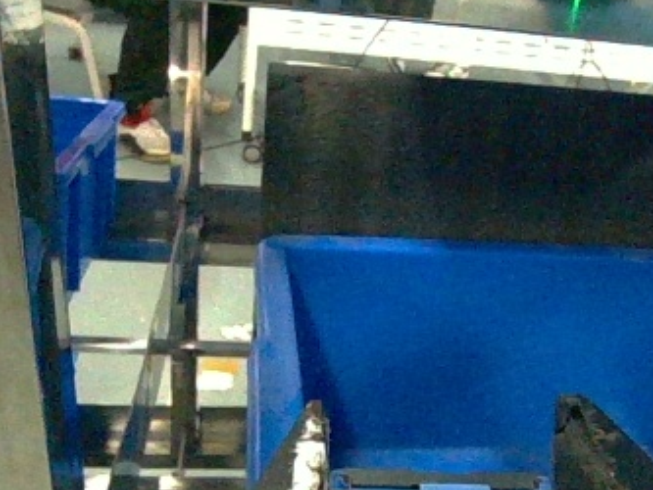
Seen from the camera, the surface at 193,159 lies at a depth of 1018mm.
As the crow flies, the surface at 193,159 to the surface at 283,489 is 962mm.
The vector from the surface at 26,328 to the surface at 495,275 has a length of 348mm.
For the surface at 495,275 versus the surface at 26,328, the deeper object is the surface at 495,275.
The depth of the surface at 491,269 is 509mm.
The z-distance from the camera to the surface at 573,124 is 496mm.
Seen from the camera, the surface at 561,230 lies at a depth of 523mm.
